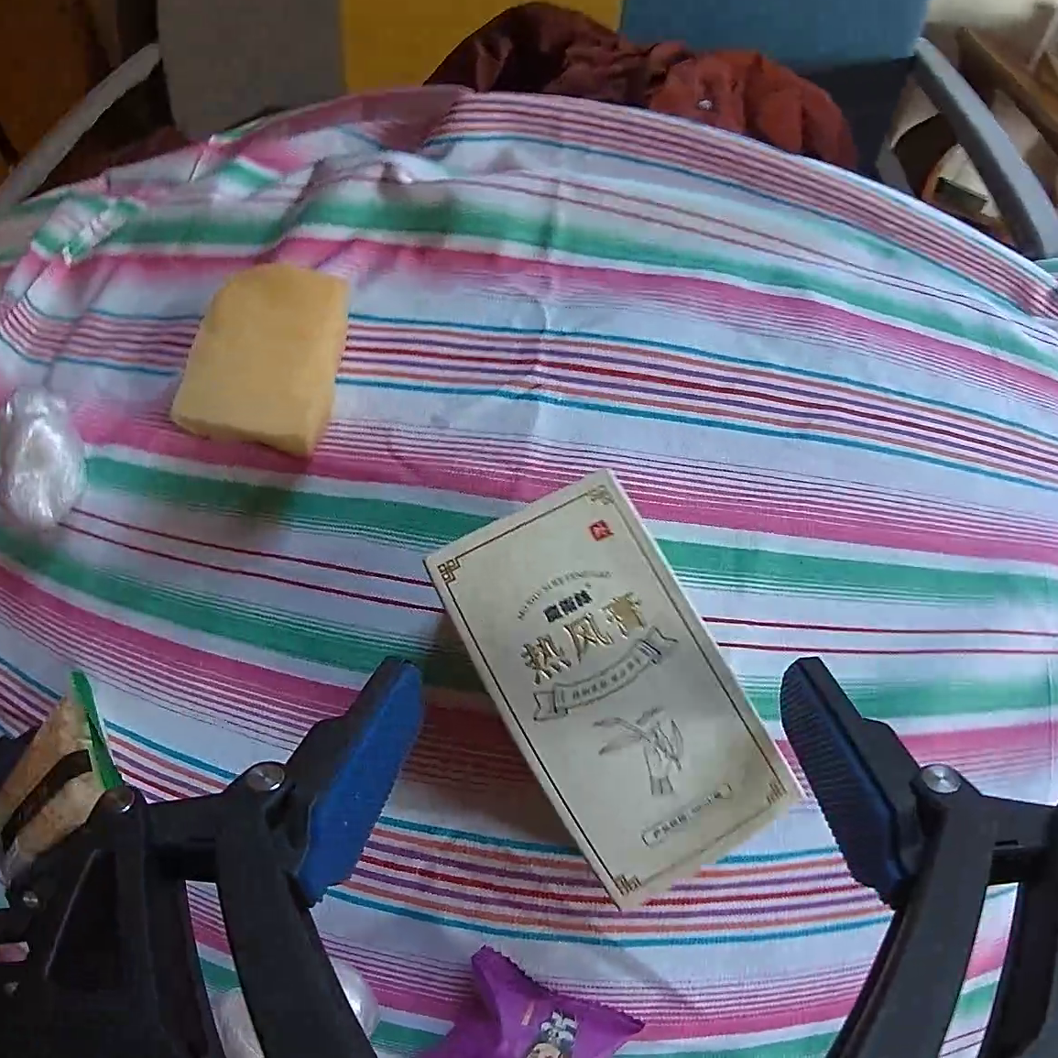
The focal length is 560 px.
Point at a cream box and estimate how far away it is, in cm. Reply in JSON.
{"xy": [613, 681], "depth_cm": 11.9}
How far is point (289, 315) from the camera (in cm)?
16.0
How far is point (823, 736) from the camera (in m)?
0.093
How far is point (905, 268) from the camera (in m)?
0.248
